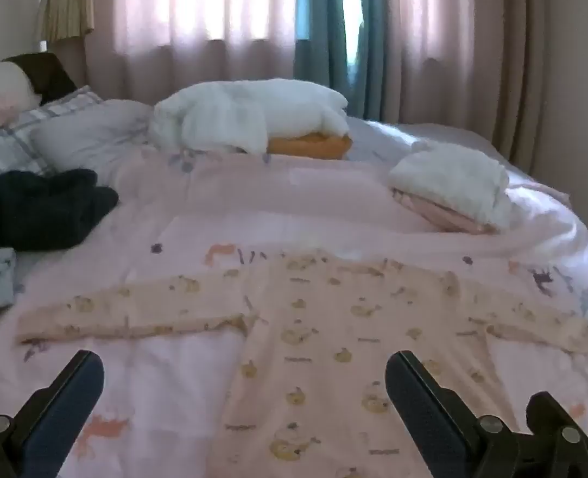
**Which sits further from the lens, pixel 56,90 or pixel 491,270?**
pixel 56,90

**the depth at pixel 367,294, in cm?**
50.6 centimetres

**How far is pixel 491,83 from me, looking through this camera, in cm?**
130.3 centimetres

